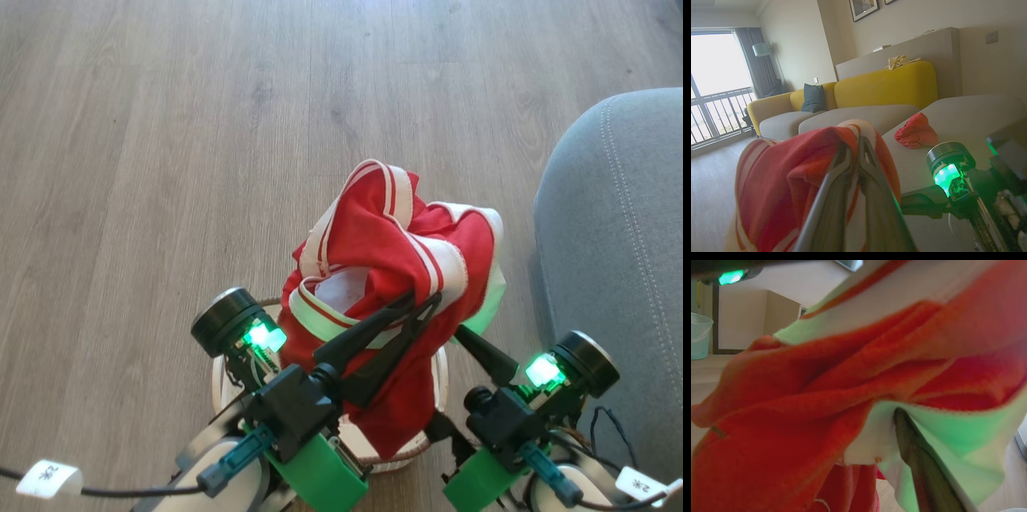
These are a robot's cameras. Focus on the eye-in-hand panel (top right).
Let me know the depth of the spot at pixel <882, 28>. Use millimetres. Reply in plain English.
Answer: The camera sees the spot at pixel <882, 28> at a depth of 1899 mm.
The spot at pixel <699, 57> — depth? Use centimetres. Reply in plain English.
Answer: The z-distance from the camera to the spot at pixel <699, 57> is 264.3 cm.
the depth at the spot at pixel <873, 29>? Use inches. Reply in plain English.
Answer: The range from the camera to the spot at pixel <873, 29> is 78.0 in.
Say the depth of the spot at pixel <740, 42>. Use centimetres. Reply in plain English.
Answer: The distance from the camera to the spot at pixel <740, 42> is 294.8 cm.
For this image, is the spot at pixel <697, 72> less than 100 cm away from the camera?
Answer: no
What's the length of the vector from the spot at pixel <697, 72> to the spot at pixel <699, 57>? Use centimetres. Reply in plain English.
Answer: The distance separating the spot at pixel <697, 72> and the spot at pixel <699, 57> is roughly 24.5 cm.
